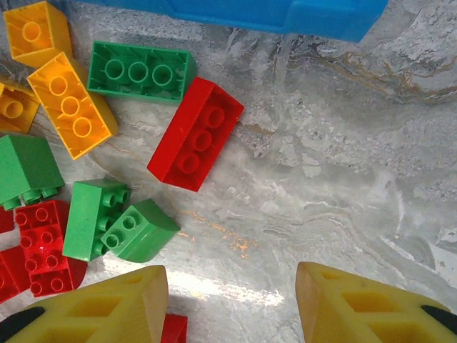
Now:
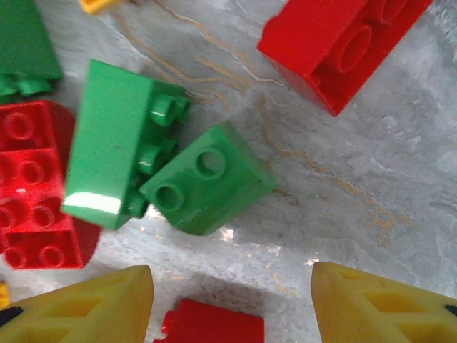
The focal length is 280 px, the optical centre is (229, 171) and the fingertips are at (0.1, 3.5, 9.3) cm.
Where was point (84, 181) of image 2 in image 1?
[72, 239]
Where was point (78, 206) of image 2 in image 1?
[70, 253]
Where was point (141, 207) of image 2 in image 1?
[102, 249]
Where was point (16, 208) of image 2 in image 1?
[38, 258]
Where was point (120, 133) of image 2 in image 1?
[88, 212]
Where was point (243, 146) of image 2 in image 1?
[152, 212]
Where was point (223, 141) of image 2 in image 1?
[134, 211]
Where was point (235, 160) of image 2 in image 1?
[141, 220]
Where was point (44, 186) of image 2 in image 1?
[53, 244]
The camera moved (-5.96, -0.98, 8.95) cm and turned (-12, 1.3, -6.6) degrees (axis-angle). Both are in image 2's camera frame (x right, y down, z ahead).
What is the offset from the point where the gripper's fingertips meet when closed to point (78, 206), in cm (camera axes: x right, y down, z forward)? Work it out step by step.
Same point in image 1: (70, 253)
Lens distortion: small
With the camera's turn undone = (70, 253) rotated by (12, -1.3, 6.6) degrees = (62, 174)
Disparity in y = 174 - 206 = -32 px
Pixels from centre = 174 - 171 = 3 px
Depth = (focal length * move down - pixels from centre * move ahead) / disparity = (280 * (-0.98) - 3 * 8.95) / (-32) = (-274.4 - 26.85) / (-32) = -301.25 / (-32) = 9.4 cm
Right of the camera = (x - centre x) * depth / focal length = (78 - 229) * 9.4 / 280 = -5.1 cm
Down from the camera = (y - centre y) * depth / focal length = (206 - 171) * 9.4 / 280 = 1.2 cm
Offset = (right, down, depth) - fingertips = (-5.1, 1.2, 9.4) - (0.1, 3.5, 9.3) = (-5.2, -2.3, 0.1) cm
If I closed now, would that point be between the fingertips? no
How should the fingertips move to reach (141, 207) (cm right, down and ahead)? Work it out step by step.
Same point in image 1: (102, 249)
Lens distortion: too large to triangulate
Depth by eye: about 8.9 cm
Right of the camera = (x - centre x) * depth / focal length = (141 - 229) * 8.9 / 280 = -2.8 cm
Down from the camera = (y - centre y) * depth / focal length = (207 - 171) * 8.9 / 280 = 1.1 cm
Offset = (right, down, depth) - fingertips = (-2.8, 1.1, 8.9) - (0.1, 3.5, 9.3) = (-2.9, -2.4, -0.4) cm
If I closed now, would that point be between the fingertips? no
